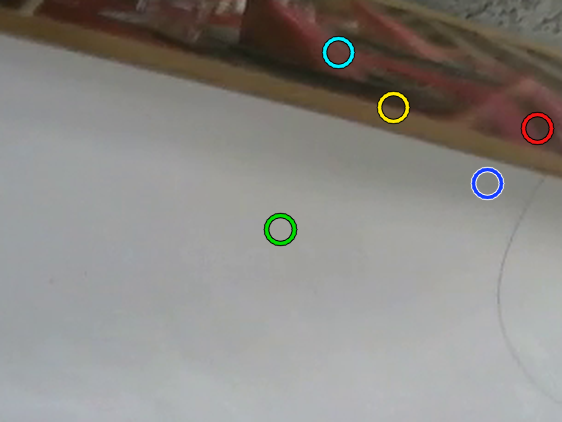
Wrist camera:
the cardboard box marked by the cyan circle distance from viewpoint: 0.106m
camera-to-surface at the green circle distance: 0.153m
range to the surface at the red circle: 0.104m
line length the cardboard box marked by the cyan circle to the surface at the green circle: 0.056m
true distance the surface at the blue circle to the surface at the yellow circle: 0.057m
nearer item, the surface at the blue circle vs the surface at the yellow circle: the surface at the yellow circle
